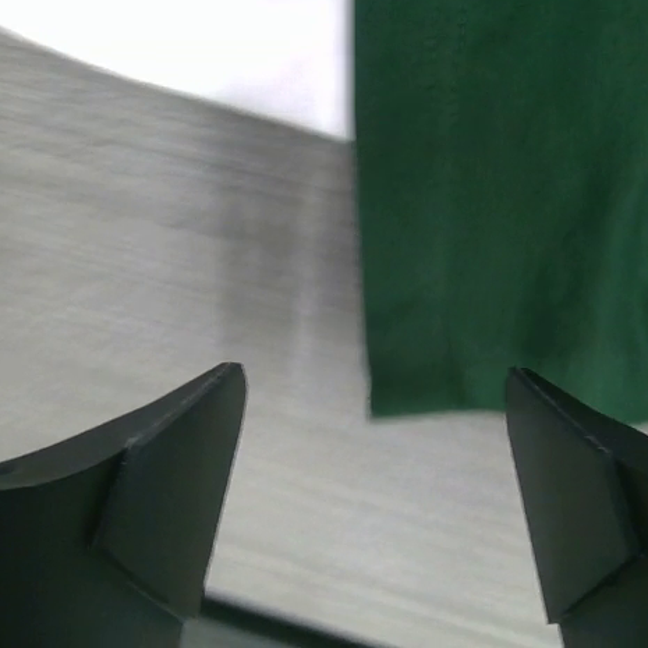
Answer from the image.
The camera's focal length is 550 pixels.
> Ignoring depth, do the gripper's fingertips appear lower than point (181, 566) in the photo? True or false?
false
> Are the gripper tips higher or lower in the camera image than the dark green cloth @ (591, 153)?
lower
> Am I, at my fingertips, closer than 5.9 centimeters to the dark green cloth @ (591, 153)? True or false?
false
